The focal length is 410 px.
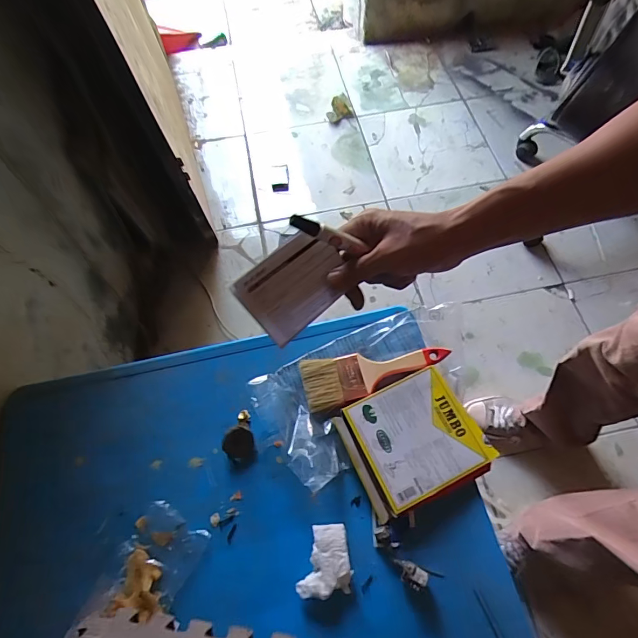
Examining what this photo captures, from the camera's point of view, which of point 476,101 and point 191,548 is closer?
point 191,548

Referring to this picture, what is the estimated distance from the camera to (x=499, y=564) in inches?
18.60

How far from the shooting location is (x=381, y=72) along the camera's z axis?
151.9 cm

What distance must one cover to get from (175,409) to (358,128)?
120.8cm

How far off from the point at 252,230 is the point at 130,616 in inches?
41.80

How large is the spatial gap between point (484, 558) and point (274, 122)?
4.585 ft

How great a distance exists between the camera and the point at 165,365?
22.93 inches

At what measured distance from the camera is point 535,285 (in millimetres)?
1125

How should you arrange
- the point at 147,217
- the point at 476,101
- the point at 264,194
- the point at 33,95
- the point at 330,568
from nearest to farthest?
the point at 330,568 < the point at 33,95 < the point at 147,217 < the point at 264,194 < the point at 476,101

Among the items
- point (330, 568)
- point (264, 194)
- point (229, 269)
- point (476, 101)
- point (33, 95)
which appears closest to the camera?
point (330, 568)

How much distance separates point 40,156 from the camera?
79.7cm

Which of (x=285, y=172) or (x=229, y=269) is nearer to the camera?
(x=229, y=269)

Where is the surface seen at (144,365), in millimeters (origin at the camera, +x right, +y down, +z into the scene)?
(-249, 67, 584)

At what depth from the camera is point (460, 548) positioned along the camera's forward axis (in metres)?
0.48

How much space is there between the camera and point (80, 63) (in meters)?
0.74

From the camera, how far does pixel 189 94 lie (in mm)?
1529

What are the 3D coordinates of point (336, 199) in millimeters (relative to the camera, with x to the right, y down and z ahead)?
(55, -376, 1288)

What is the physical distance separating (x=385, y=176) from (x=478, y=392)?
73.3cm

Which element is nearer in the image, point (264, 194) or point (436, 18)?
point (264, 194)

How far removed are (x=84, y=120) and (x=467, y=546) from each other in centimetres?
100.0

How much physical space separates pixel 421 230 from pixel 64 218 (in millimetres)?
804

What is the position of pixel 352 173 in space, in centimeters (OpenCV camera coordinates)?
(11.0, -47.5, 133.5)

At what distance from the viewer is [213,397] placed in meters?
0.57
